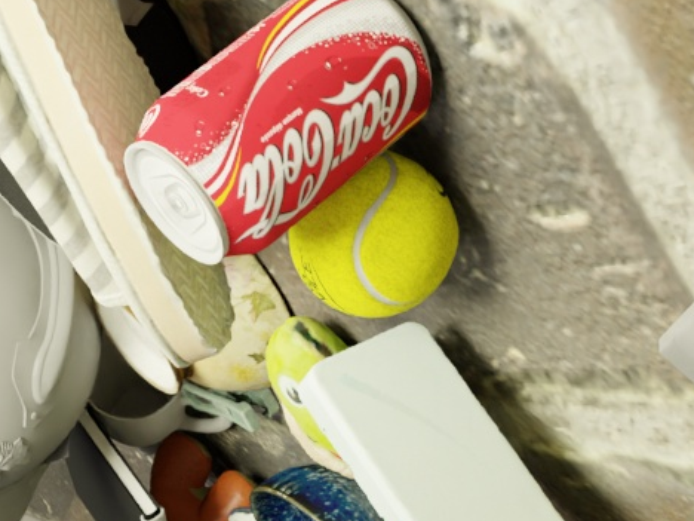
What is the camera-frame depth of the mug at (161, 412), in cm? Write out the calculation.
Edge pixels: (100, 336), (227, 430)
Physical span across the line of sight: about 10.8 cm
Span in pixels = sqrt((227 - 100)^2 + (430 - 336)^2) = 158 px
Focal length: about 1360 px
Depth = focal length * physical span / span in pixels = 1360 * 10.8 / 158 = 93.0 cm
